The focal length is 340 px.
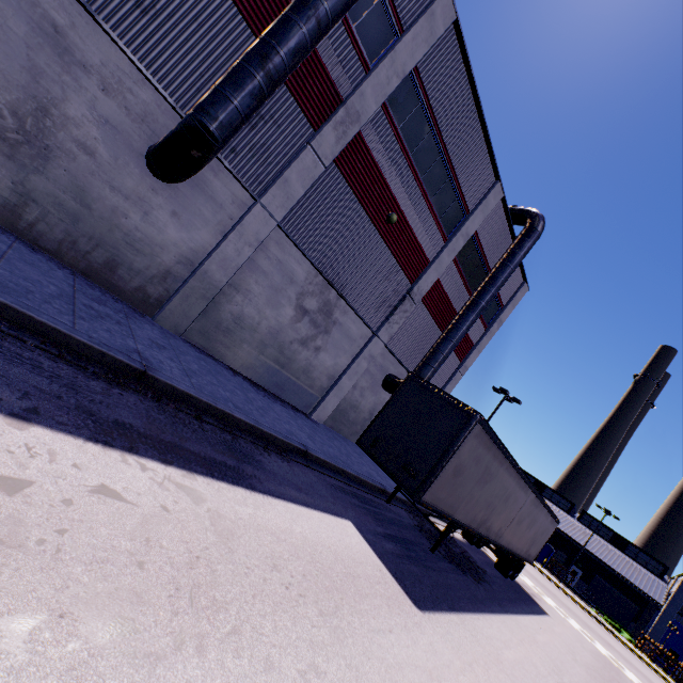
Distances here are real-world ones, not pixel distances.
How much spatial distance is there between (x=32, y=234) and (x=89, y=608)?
30.3 ft

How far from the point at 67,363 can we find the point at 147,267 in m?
5.46

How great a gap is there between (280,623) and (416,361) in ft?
53.8

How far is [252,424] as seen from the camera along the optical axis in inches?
324

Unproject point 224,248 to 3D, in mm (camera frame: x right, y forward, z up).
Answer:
(-3654, 10680, 2920)

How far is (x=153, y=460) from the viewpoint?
4570 millimetres

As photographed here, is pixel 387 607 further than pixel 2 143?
No

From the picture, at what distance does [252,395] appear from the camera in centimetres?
1102

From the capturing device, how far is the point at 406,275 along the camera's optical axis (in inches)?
634

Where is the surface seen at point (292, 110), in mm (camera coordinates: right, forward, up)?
(-1495, 10516, 7114)

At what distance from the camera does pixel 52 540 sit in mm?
2689

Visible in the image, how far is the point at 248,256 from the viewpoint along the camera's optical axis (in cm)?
1121

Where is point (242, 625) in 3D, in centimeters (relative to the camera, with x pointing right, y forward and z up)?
(-94, 326, -271)

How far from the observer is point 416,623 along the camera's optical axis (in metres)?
5.84

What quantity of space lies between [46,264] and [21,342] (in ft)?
13.4

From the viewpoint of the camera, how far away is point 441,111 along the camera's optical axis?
1372 cm

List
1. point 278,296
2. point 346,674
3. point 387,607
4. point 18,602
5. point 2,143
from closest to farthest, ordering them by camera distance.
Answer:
point 18,602, point 346,674, point 387,607, point 2,143, point 278,296

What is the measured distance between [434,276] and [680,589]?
50.7m

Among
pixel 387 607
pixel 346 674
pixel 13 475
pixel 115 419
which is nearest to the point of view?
pixel 13 475

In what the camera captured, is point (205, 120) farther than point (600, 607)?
No

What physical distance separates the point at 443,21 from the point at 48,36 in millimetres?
11953

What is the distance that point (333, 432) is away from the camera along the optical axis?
54.2ft

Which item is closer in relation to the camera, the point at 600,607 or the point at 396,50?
the point at 396,50
